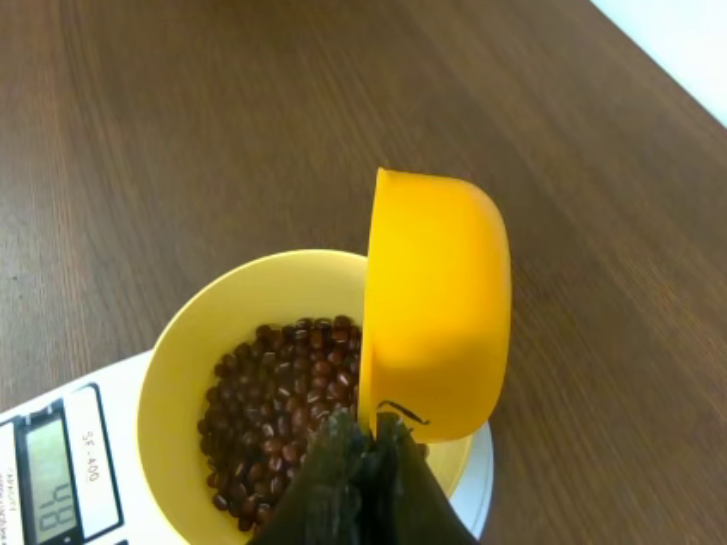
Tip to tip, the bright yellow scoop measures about 0.06 metres.
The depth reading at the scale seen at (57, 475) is 0.24 metres.
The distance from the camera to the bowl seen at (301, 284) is 0.24 metres.
